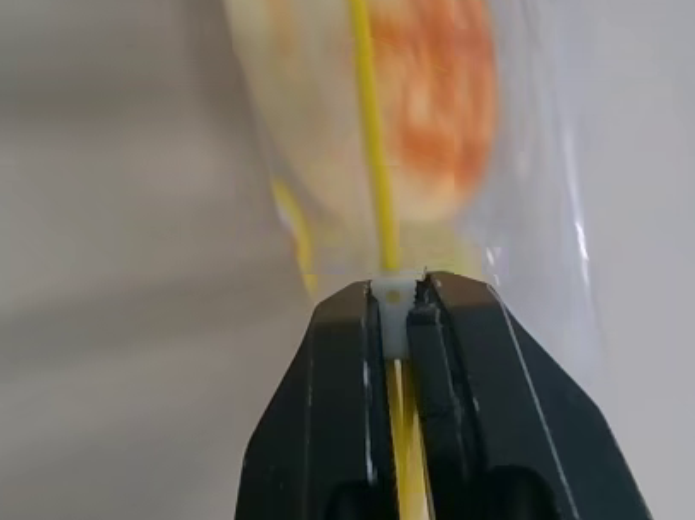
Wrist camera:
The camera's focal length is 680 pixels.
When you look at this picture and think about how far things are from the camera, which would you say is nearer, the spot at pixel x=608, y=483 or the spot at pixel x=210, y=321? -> The spot at pixel x=608, y=483.
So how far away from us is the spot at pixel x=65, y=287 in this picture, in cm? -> 12.9 cm.
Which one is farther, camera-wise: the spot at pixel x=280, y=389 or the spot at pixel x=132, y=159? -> The spot at pixel x=132, y=159.
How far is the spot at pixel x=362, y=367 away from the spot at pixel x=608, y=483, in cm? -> 2.7 cm.
